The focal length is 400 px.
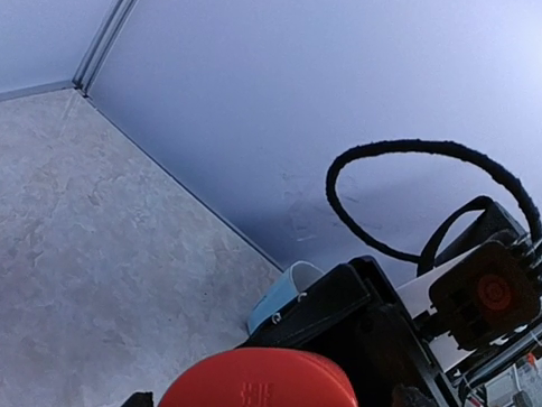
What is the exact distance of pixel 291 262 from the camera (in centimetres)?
75.1

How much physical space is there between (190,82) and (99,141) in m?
0.199

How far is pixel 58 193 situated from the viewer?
1.529 ft

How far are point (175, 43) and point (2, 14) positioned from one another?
31.7cm

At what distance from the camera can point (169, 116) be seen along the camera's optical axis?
72.0 centimetres

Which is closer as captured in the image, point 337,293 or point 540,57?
point 337,293

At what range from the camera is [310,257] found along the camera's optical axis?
2.411ft

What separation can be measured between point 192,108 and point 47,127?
264mm

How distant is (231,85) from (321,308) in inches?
22.41

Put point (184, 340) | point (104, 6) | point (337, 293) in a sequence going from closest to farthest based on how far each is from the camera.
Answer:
point (337, 293), point (184, 340), point (104, 6)

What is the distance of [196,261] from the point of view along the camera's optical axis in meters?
0.547

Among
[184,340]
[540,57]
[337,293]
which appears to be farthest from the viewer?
[540,57]

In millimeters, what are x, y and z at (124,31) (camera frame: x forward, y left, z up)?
(686, 283, 335)

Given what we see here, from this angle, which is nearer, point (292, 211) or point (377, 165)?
point (377, 165)

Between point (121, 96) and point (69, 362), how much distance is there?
0.561m

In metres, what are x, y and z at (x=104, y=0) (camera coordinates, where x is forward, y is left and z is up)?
(0.614, 0.302, 0.371)

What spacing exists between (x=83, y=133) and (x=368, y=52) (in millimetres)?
475

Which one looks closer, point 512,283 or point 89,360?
point 512,283

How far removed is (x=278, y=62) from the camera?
2.070 ft

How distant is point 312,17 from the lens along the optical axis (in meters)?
0.589

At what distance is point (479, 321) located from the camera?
0.445ft

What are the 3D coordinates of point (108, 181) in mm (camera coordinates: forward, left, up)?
(550, 240, 34)

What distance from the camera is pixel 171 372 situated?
15.32 inches
